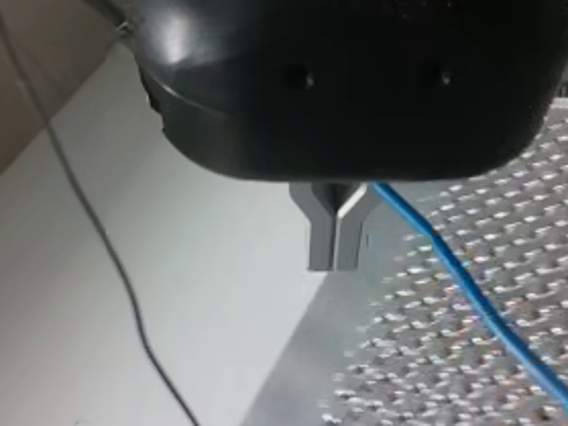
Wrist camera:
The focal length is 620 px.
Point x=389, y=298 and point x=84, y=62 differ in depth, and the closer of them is point x=389, y=298.
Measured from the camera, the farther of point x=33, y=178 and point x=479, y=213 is point x=33, y=178.
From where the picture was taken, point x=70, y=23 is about 2.47 meters away.
